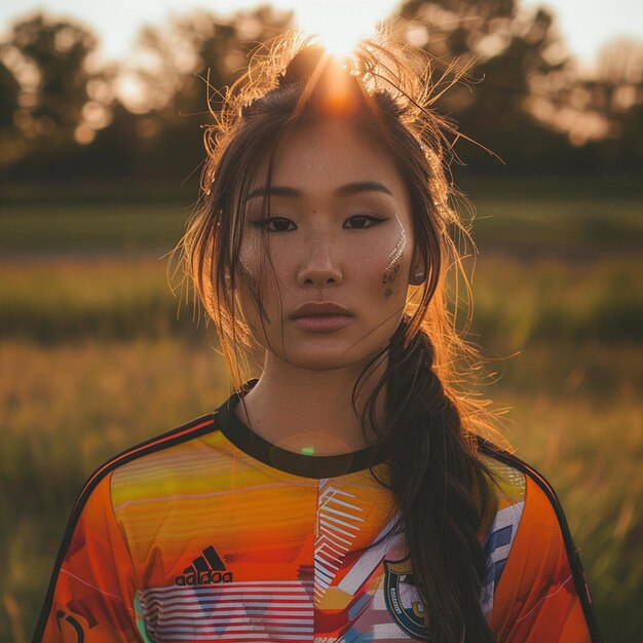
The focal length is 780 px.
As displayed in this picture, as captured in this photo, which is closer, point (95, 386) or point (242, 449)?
point (242, 449)

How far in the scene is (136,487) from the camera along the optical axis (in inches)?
60.1

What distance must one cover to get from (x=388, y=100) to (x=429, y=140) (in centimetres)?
22

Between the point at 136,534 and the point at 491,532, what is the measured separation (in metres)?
0.69

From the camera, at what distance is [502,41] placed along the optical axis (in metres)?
33.3

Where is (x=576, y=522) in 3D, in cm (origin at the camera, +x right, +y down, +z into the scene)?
(102, 80, 314)

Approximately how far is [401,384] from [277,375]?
285mm

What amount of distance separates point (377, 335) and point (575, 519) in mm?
1996

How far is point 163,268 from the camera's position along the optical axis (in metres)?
9.42

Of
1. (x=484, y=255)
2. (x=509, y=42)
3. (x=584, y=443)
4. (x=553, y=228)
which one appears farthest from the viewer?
(x=509, y=42)

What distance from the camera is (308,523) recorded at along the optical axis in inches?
58.9

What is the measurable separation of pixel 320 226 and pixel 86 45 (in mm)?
51724

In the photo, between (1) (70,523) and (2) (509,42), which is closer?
(1) (70,523)

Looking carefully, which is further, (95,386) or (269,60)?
(95,386)

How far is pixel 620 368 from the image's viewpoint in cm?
626

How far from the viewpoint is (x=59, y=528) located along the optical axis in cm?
354

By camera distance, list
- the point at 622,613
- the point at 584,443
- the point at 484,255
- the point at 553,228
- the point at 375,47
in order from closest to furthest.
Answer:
the point at 375,47, the point at 622,613, the point at 584,443, the point at 484,255, the point at 553,228

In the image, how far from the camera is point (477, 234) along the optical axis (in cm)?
2227

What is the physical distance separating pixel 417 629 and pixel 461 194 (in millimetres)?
1032

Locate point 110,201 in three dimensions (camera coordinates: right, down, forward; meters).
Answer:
(-10.87, -6.16, 40.38)

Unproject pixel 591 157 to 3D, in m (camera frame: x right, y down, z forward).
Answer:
(11.93, -7.25, 34.69)

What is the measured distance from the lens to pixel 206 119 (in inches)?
1160

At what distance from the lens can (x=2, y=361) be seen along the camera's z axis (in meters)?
5.41
